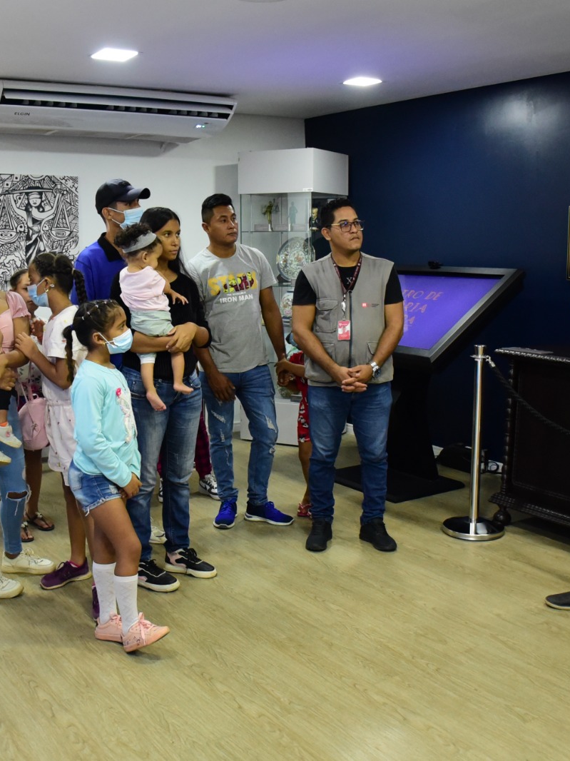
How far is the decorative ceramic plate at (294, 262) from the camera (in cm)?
641.0
